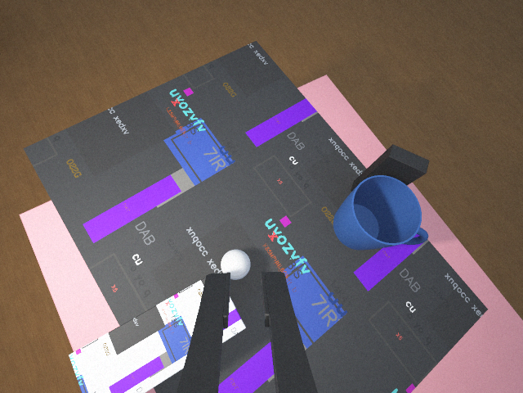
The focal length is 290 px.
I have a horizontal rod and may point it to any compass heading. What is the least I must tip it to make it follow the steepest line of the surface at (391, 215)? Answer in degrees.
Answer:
84 deg
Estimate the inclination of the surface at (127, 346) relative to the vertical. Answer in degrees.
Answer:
90 deg
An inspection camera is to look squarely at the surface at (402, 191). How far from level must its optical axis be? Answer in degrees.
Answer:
3 deg
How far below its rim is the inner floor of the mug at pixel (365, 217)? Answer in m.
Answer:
0.09 m
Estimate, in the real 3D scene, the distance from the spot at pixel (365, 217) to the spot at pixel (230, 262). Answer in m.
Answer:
0.23 m
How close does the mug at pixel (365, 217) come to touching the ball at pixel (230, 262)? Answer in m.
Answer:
0.14 m
